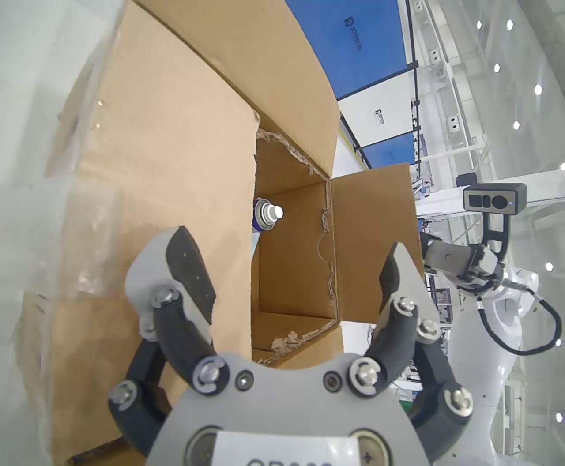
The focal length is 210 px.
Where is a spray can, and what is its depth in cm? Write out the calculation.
Location: (267, 215)
Endpoints: (267, 231), (268, 200)
Span in pixels = √((268 - 267)² + (231 - 200)²) = 31 px
Real span ≈ 4.1 cm
Depth = focal length × real span / span in pixels = 210 × 4.1 / 31 = 27.8 cm
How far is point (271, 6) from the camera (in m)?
0.20
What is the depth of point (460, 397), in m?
0.06
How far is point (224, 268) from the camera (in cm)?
15.5
